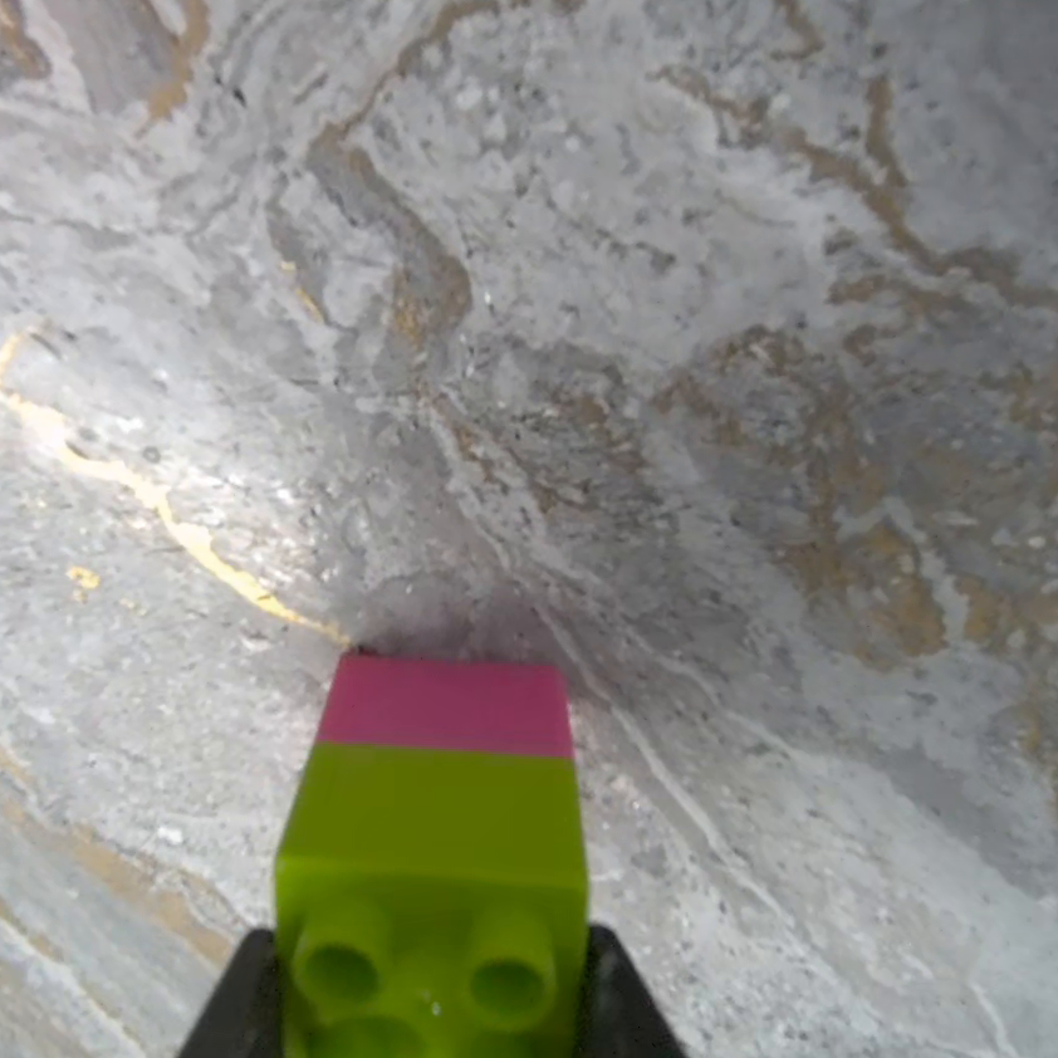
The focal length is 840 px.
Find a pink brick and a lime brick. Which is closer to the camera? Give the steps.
Pink brick: at (436, 706), depth ≈ 10.6 cm
Lime brick: at (427, 868), depth ≈ 8.3 cm
Compare the depths: 8.3 < 10.6
Answer: lime brick
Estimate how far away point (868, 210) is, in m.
0.096
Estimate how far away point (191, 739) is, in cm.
12.4
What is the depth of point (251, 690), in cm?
12.1
